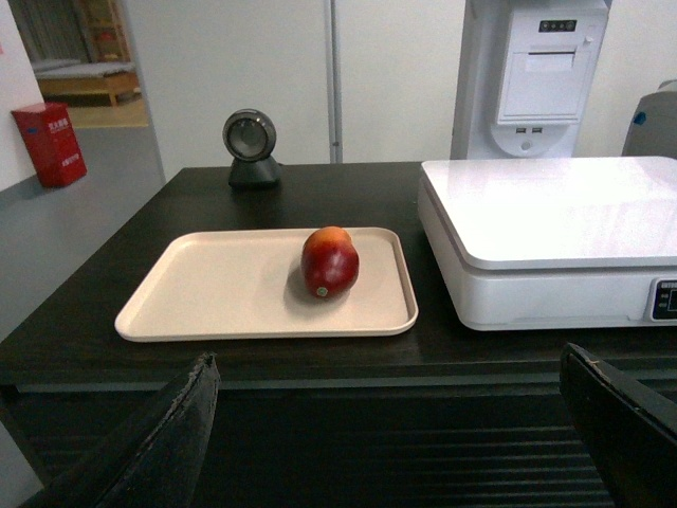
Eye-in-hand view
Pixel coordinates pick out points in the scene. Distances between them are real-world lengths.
How far is the spot at <199, 412> away from the spot at <455, 376>?
=> 325 mm
How far is the spot at <250, 325> located from the spot at <275, 289>?
=> 64 mm
Where in the image do you see the glossy dark red oval mango, and how far from the camera (in mm)?
=> <330, 261>, 441 mm
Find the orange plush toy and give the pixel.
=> no orange plush toy in this image
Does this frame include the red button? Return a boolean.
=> false
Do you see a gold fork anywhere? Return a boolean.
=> false
Report the depth value at the beige tray at <213, 291>.
=> 482 mm
